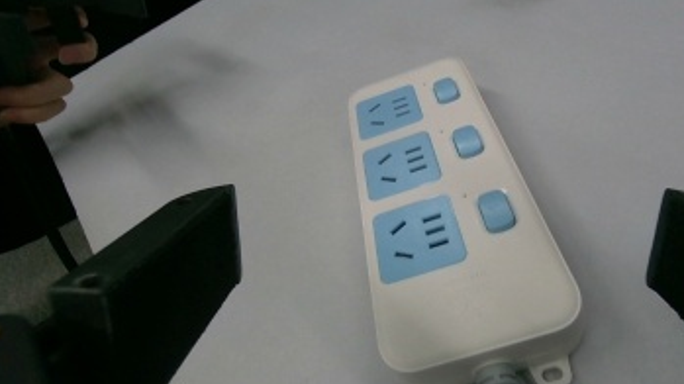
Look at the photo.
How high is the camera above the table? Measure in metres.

About 0.17 metres

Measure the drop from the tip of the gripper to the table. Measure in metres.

About 0.08 metres

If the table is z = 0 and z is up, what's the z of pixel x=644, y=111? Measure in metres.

About 0.00 metres

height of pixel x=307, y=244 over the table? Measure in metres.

About 0.00 metres

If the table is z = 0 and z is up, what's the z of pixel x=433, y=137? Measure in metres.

About 0.03 metres

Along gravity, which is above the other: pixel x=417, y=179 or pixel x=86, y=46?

Pixel x=86, y=46

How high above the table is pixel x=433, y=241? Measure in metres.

About 0.03 metres

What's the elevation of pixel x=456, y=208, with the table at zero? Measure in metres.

About 0.03 metres

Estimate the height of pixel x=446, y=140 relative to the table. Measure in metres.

About 0.03 metres

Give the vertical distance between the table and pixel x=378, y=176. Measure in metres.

About 0.03 metres

